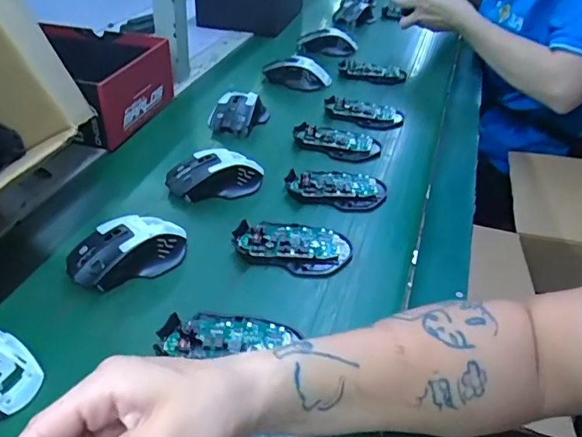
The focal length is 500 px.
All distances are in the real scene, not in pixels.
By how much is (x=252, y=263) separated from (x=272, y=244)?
0.03 m

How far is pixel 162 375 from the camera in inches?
9.63

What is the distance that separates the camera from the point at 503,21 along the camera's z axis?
89.2 centimetres

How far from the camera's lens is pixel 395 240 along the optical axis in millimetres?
547

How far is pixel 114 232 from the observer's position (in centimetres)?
45.6

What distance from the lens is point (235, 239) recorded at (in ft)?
1.66

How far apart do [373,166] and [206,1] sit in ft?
2.44

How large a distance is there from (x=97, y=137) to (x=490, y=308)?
0.51 m

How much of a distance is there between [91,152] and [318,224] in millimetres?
323

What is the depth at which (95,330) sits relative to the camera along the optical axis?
1.353 ft

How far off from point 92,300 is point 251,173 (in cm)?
23.7

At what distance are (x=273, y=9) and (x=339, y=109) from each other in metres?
0.46

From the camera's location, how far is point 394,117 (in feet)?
2.50

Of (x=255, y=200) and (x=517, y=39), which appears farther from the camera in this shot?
(x=517, y=39)

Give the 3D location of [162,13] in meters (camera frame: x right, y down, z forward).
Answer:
(-0.194, -0.307, 0.753)

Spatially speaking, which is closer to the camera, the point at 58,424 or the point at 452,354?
the point at 58,424

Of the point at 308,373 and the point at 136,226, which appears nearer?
the point at 308,373

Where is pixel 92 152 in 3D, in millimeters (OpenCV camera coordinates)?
(-259, -85, 642)

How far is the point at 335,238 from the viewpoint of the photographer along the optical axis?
1.705 ft

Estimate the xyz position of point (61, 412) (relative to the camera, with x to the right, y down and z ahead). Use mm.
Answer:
(-112, 94, 236)

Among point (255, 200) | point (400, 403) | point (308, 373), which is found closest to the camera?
point (308, 373)

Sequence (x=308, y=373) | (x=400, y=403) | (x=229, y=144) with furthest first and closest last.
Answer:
1. (x=229, y=144)
2. (x=400, y=403)
3. (x=308, y=373)

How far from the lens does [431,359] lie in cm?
31.5
